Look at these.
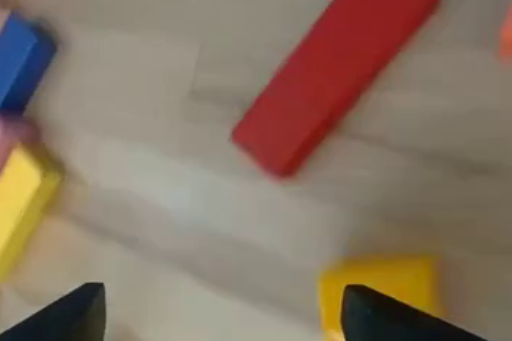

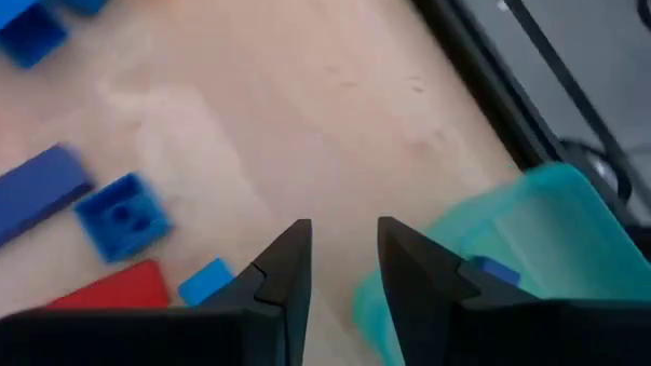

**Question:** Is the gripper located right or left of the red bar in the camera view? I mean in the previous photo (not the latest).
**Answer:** left

